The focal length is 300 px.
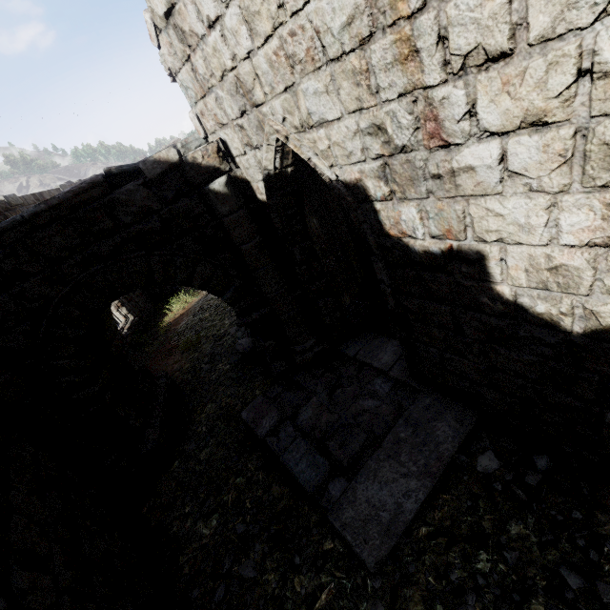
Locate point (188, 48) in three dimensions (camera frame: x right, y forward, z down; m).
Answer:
(-1.46, 3.82, -3.22)

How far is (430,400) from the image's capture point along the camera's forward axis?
4.58 metres

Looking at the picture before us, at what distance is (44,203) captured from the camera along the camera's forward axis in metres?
4.11

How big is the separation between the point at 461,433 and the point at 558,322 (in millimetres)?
2154

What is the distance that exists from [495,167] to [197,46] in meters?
3.71

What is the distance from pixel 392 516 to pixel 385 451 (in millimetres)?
790

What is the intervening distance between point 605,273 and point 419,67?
190 cm

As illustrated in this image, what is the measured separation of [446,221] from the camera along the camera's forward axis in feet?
8.92

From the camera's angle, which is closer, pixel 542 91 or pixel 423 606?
pixel 542 91

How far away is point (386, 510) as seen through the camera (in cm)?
372

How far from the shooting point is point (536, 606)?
107 inches

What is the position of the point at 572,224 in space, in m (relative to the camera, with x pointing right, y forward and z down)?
(1.79, 2.04, -0.54)

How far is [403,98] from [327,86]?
0.79 metres

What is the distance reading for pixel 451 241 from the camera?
2.81m

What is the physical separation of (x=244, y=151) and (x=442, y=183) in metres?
2.97

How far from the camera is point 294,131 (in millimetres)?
3377

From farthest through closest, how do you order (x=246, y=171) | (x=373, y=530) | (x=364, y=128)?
(x=246, y=171), (x=373, y=530), (x=364, y=128)

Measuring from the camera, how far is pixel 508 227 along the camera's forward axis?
7.74ft

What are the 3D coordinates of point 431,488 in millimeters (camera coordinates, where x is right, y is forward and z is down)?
(1551, 3746, 2254)

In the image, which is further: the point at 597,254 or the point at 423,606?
the point at 423,606

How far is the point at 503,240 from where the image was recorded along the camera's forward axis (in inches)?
96.5

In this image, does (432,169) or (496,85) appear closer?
(496,85)

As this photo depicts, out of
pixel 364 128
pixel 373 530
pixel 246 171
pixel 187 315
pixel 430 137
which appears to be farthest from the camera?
pixel 187 315
